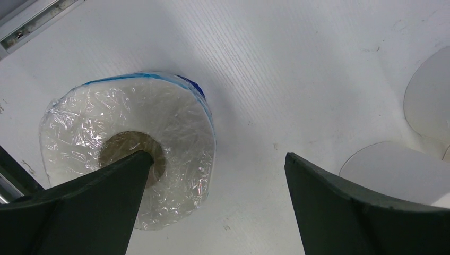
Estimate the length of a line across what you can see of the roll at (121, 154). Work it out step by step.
True size: about 10.4 cm
Edge pixels: (45, 168), (215, 139)
Size in pixels = sqrt((215 - 45)^2 + (168 - 139)^2) = 172 px
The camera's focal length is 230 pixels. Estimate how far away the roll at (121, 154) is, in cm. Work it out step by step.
Distance from the camera = focal length * true size / size in pixels = 230 * 10.4 / 172 = 13.9 cm
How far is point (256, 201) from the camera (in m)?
0.285
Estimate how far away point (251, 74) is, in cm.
24.5
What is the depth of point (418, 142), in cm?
28.6
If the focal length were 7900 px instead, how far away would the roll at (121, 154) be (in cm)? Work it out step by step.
Distance from the camera = focal length * true size / size in pixels = 7900 * 10.4 / 172 = 477.7 cm
